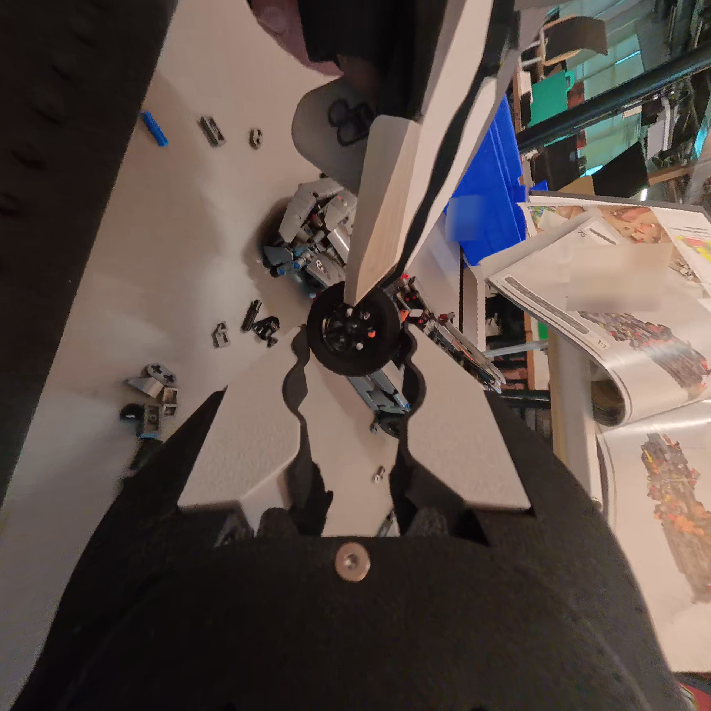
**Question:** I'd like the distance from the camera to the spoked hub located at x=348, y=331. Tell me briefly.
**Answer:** About 13.3 centimetres.

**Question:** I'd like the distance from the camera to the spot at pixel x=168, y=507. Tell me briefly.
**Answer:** About 6.1 centimetres.

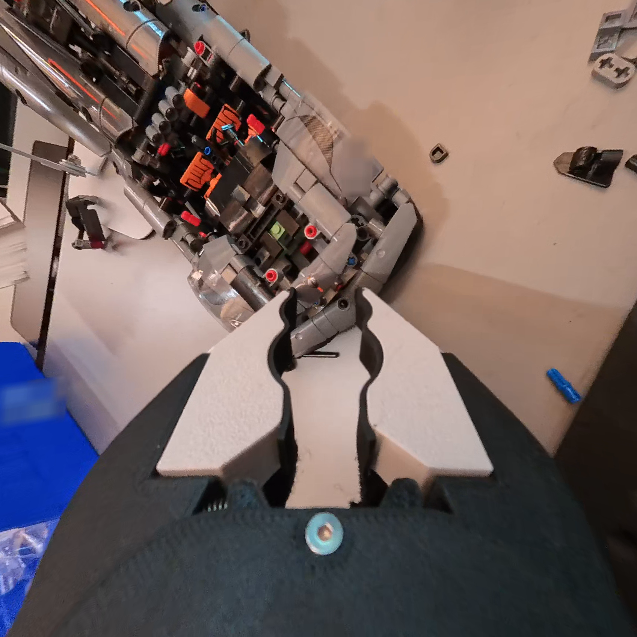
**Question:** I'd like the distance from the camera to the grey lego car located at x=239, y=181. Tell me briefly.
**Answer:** About 17.2 centimetres.

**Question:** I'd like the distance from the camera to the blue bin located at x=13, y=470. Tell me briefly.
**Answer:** About 27.4 centimetres.

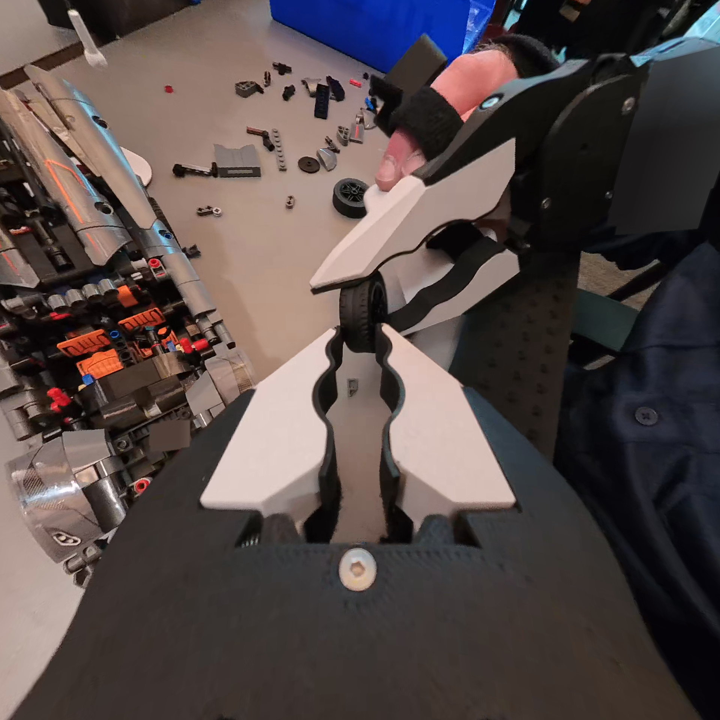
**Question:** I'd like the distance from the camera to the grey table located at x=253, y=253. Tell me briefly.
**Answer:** About 27.7 centimetres.

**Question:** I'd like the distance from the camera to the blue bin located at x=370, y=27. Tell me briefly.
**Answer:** About 40.2 centimetres.

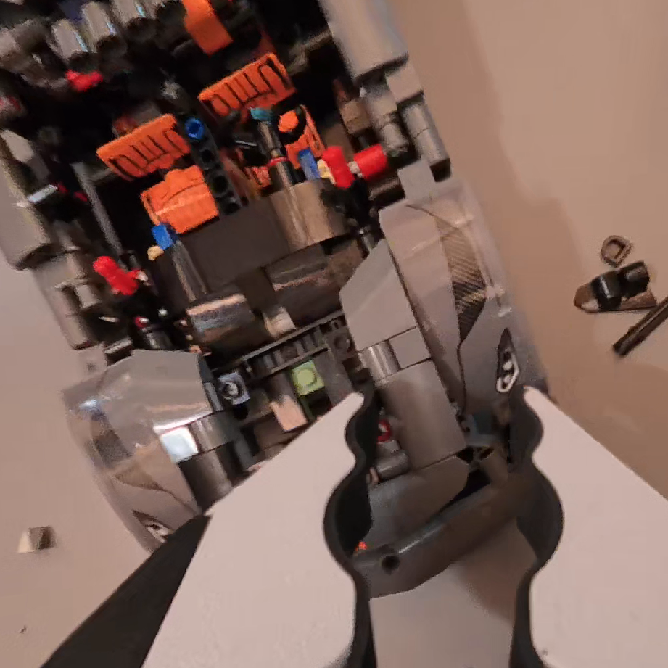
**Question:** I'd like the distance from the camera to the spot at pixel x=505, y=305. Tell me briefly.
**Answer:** About 14.3 centimetres.

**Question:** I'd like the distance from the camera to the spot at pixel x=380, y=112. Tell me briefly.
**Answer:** About 16.5 centimetres.

